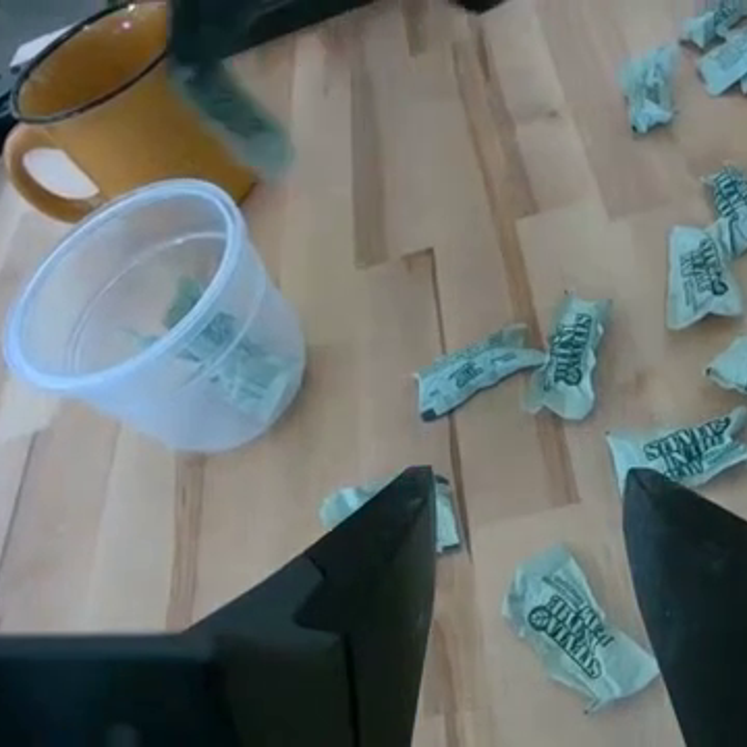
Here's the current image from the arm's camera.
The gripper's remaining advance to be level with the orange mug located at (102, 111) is 27 centimeters.
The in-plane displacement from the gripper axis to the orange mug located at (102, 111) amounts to 20 centimeters left and 7 centimeters up.
